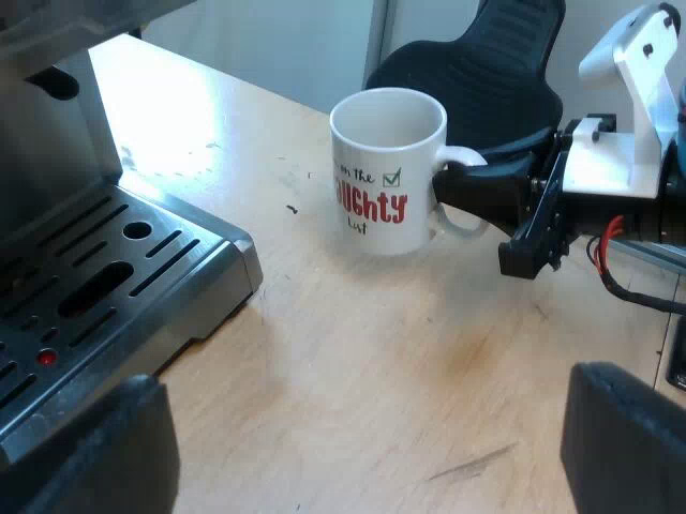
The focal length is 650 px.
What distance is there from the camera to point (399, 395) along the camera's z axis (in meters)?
0.447

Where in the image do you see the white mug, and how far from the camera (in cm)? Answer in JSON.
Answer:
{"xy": [386, 172], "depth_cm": 42.4}

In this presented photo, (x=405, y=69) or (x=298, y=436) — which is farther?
(x=405, y=69)

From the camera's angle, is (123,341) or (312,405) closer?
(123,341)

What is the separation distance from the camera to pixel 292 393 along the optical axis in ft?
1.433

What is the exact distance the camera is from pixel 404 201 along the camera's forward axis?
44.3 cm

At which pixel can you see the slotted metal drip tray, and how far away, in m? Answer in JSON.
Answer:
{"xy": [98, 289], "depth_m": 0.412}

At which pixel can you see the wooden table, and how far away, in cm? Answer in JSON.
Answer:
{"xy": [354, 343], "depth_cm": 47.6}

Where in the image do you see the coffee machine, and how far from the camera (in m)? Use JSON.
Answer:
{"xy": [48, 150], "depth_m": 0.424}

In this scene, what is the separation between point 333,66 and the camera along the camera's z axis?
142.1 cm

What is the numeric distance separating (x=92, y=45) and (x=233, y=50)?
1.312 m

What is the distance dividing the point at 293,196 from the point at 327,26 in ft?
2.955

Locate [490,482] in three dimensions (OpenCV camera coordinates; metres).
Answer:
(0.087, 0.131, 0.408)

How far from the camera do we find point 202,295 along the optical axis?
42.6 cm

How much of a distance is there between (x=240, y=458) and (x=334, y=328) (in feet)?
0.411

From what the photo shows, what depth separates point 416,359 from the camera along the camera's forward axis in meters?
0.472

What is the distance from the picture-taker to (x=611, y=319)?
1.733 ft

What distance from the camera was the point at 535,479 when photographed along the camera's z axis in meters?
0.414

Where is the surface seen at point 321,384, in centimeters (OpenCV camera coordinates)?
(-2.1, 7.7, 44.4)

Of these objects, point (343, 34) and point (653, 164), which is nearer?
point (653, 164)

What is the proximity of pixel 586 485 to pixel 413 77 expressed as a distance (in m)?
1.168
